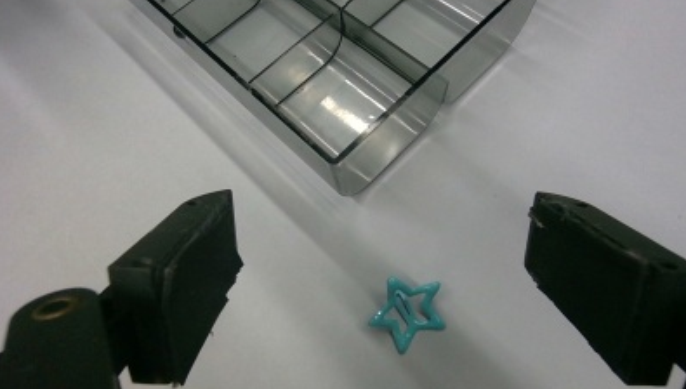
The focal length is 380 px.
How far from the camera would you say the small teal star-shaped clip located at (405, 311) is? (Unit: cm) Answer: Roughly 14.2 cm
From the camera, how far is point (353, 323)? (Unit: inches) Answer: Roughly 5.7 in
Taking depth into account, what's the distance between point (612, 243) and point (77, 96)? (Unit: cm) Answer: Roughly 23.8 cm
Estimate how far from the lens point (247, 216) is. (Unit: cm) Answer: Roughly 16.5 cm
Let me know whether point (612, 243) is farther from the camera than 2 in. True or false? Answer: True
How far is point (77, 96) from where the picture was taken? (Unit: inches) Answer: Roughly 7.8 in
